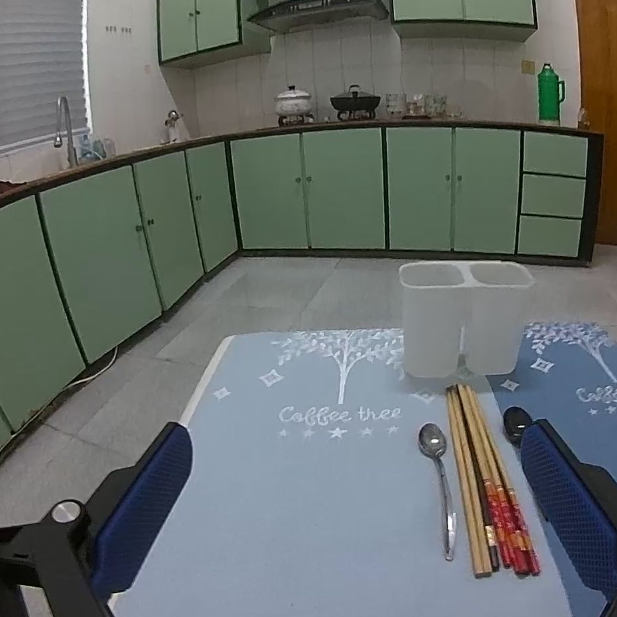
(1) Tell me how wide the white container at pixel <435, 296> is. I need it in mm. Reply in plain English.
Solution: Looks like 71 mm.
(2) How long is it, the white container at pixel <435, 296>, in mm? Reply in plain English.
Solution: Somewhere around 139 mm.
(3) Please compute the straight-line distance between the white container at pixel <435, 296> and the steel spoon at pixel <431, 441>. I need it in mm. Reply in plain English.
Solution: Around 151 mm, point to point.
